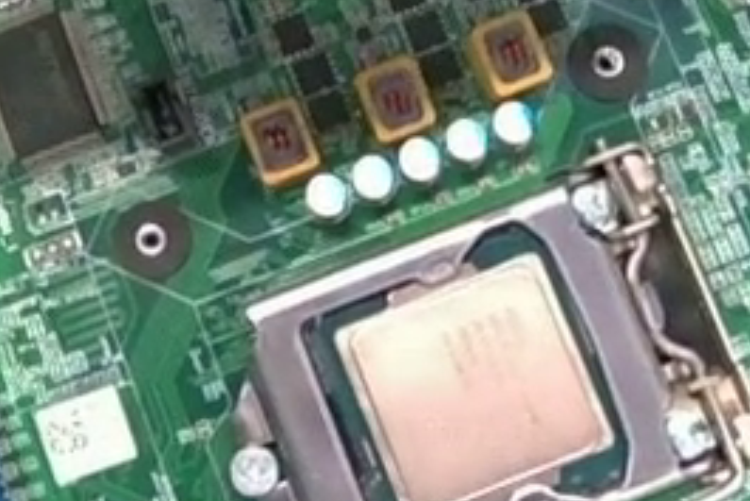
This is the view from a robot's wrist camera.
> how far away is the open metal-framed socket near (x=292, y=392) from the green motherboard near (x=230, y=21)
Approx. 0.058 metres.
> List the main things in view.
Circuit board, CPU, metal socket frame, capacitors, square yellow-edged components, chips, screws, mounting holes
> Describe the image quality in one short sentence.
The image is brightly lit but soft, with fine details and markings blurred.
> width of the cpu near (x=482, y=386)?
Approx. 0.031 metres.
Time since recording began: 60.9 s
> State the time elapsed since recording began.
60.9 s
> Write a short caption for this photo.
Close-up of a processor on a green circuit board
